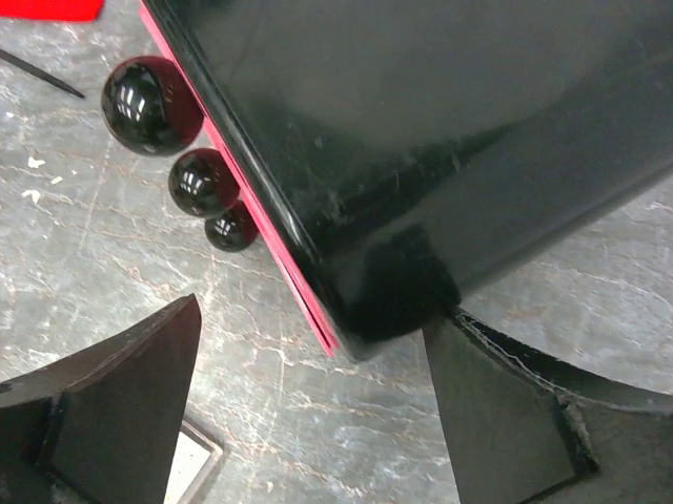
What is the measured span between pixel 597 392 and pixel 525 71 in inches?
2.67

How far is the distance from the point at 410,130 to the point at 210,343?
211 mm

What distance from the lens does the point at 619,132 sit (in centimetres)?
10.6

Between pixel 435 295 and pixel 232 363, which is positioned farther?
pixel 232 363

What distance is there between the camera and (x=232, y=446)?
0.256 metres

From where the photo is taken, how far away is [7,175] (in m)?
0.302

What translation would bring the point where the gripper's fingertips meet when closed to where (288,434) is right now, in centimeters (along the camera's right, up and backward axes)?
(-1.8, -8.7, -10.8)

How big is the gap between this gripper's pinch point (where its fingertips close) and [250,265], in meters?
0.141

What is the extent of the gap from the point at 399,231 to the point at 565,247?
0.218m

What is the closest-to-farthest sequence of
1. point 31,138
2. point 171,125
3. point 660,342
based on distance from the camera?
point 171,125 → point 660,342 → point 31,138

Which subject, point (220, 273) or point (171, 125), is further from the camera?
point (220, 273)

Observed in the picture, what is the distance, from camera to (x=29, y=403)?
6.0 cm

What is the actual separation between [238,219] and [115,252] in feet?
0.333

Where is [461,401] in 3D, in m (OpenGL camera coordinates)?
(0.030, -0.037, -0.112)

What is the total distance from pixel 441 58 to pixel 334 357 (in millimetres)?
196

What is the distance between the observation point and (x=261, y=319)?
0.273m

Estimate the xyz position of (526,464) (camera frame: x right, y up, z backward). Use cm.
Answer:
(3.2, -3.6, -7.9)

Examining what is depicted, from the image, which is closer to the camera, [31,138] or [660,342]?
[660,342]

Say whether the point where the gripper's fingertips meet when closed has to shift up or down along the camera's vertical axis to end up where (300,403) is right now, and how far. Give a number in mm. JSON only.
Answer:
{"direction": "down", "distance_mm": 70}

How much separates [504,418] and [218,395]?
0.209 metres

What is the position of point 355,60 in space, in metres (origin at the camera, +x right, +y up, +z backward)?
(0.004, 0.044, -0.103)

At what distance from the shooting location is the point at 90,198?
0.296 m

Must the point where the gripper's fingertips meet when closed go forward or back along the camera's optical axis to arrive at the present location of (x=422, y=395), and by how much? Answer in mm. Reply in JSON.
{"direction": "forward", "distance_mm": 112}

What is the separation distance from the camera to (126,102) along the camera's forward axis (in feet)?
0.428

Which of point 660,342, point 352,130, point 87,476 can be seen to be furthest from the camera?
point 660,342

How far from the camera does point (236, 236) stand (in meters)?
0.245

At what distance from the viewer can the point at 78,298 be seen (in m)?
0.279
